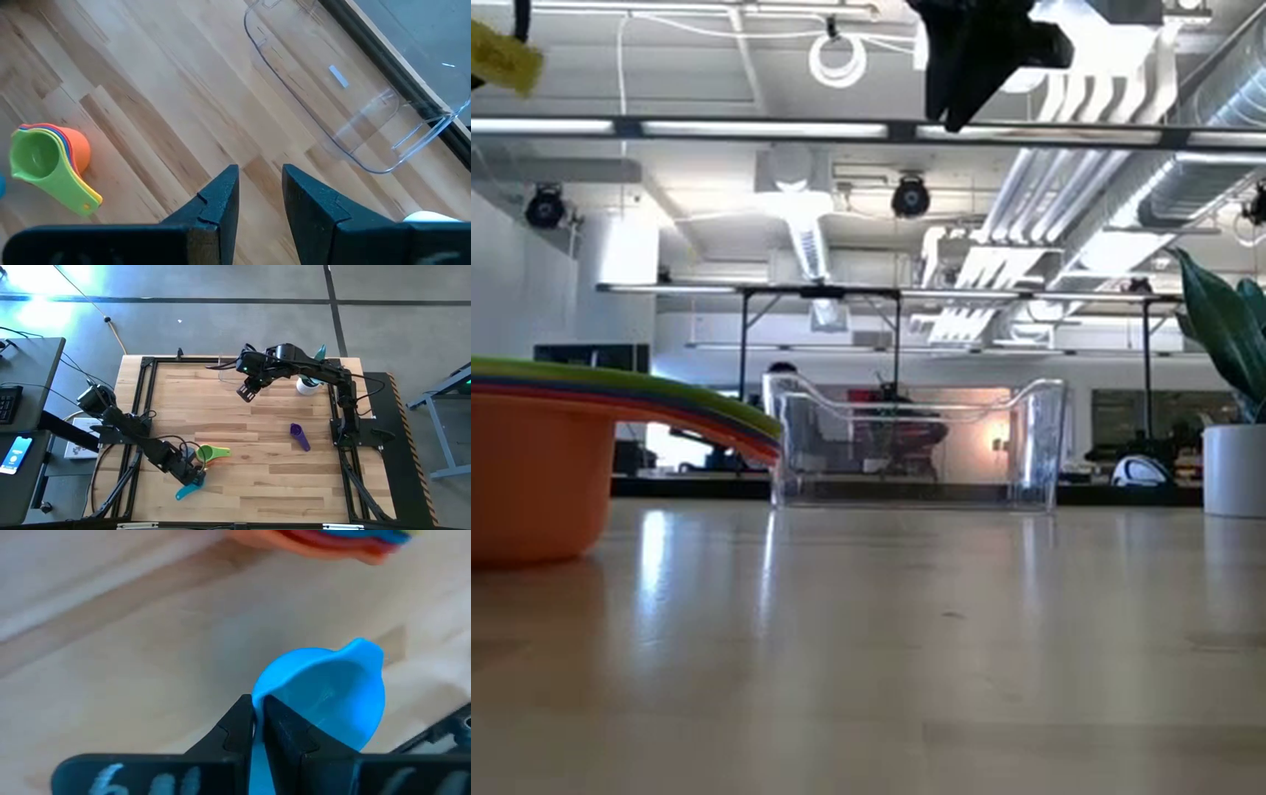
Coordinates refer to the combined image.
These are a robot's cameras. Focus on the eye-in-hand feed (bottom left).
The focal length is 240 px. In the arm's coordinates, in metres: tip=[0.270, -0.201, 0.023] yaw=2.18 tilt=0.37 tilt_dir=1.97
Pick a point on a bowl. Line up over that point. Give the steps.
Bowl: at (332, 695)
Where the gripper would land: (234, 675)
Gap right in the image ≈ 0.046 m
Gap up in the image ≈ -0.006 m
Image right, in the arm's axes = (cos(yaw), sin(yaw)) = (cos(2.18), sin(2.18)) = (-0.572, 0.820)
Image up, in the arm's axes = (-sin(yaw), cos(yaw)) = (-0.820, -0.572)
Move = gap right × image right + gap up × image up = 0.046 × (-0.572, 0.820) + (-0.006) × (-0.820, -0.572) = (-0.021, 0.041) m
Goal = tip + move = (0.270, -0.201) + (-0.021, 0.041) = (0.249, -0.160) m
Distance to move = √((-0.021)² + 0.041²) = 0.046 m
Lined up before the move (within 0.02 m)? 0.046 ≥ 0.02, so no
